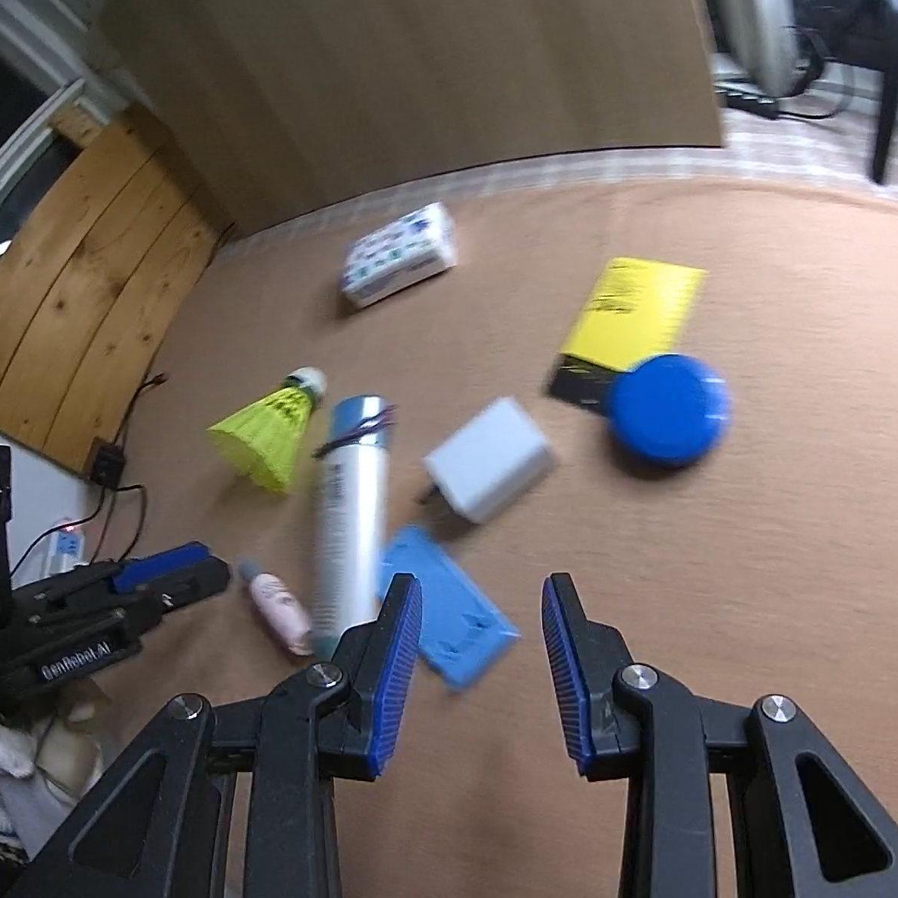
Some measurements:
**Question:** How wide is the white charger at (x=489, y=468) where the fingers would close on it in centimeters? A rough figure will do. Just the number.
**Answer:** 5

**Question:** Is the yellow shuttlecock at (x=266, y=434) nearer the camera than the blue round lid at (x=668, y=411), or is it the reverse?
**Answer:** blue round lid

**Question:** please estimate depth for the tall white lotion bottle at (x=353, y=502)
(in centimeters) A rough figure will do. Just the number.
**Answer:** 22

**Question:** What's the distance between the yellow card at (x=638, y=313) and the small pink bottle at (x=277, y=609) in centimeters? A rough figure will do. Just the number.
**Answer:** 24

